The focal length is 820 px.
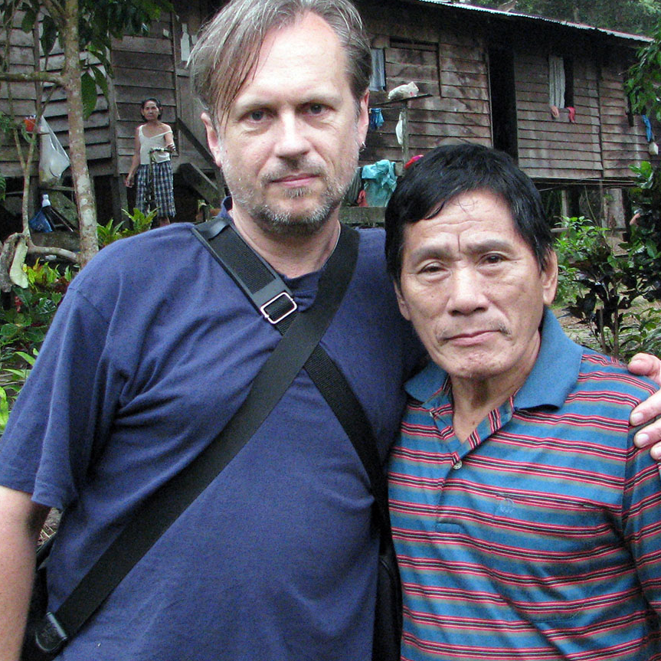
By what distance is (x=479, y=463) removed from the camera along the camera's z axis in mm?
1727

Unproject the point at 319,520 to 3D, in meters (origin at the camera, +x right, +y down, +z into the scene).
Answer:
(-0.02, 0.41, 1.74)

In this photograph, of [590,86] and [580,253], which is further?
[590,86]

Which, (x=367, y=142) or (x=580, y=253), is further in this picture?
(x=367, y=142)

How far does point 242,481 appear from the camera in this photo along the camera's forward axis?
171 cm

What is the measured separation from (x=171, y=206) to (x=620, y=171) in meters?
13.4

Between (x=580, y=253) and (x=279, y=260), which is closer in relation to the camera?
(x=279, y=260)

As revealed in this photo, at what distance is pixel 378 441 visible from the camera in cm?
189

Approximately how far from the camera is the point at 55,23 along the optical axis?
4909 mm

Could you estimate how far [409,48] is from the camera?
15.7 m

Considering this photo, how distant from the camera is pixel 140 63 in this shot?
466 inches

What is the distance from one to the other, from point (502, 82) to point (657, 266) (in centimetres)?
1342

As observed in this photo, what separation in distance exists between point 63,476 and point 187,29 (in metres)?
11.9

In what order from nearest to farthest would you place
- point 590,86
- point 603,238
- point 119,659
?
point 119,659
point 603,238
point 590,86

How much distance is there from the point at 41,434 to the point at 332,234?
0.85 m

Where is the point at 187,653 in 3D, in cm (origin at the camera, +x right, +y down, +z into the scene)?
(-29, 65, 165)

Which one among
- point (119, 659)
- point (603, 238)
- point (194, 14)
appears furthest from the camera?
point (194, 14)

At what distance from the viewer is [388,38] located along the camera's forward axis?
600 inches

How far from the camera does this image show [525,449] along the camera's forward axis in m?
1.68

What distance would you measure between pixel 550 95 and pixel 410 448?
1811 centimetres

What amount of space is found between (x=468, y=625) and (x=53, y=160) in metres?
9.63

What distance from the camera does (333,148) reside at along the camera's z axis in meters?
1.94

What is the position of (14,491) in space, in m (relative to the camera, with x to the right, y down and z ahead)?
(-0.67, 0.34, 1.75)
